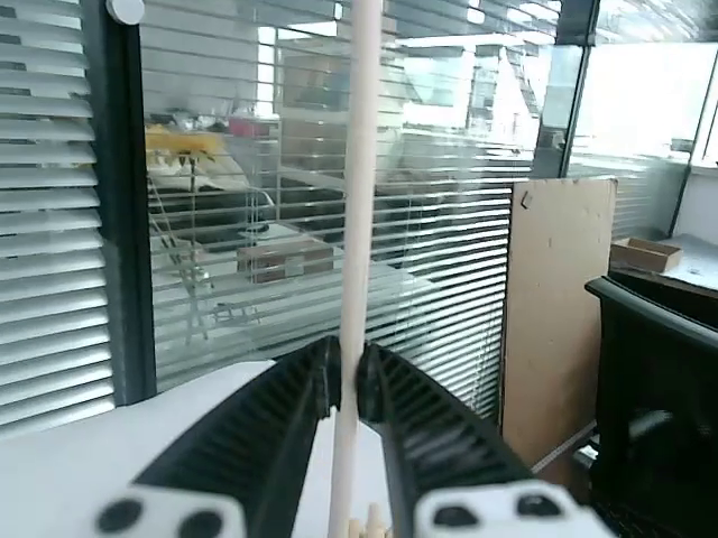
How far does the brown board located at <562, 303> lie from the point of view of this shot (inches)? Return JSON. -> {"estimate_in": 46.8}
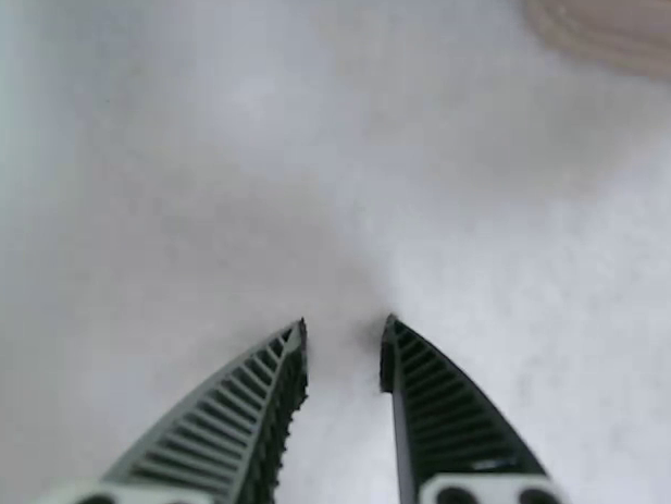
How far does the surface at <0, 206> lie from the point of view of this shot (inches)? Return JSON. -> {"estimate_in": 5.4}
